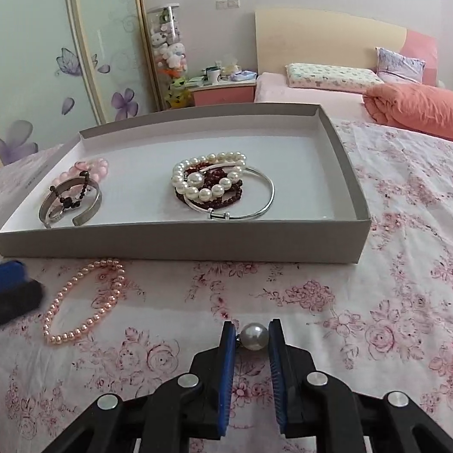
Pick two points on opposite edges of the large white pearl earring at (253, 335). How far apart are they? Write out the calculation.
Physical size ≈ 1.3 cm
Opposite edges: (253, 322), (253, 350)
Apparent size = 350 − 322 = 28 px
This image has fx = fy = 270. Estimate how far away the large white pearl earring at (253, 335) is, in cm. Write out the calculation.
Depth = focal length × physical size / apparent size = 270 × 1.3 / 28 = 12.5 cm
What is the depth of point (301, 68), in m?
1.41
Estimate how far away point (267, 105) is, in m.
0.26
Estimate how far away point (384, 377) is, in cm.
10.8
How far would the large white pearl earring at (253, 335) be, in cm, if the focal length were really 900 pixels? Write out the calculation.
Depth = focal length × physical size / apparent size = 900 × 1.3 / 28 = 41.8 cm
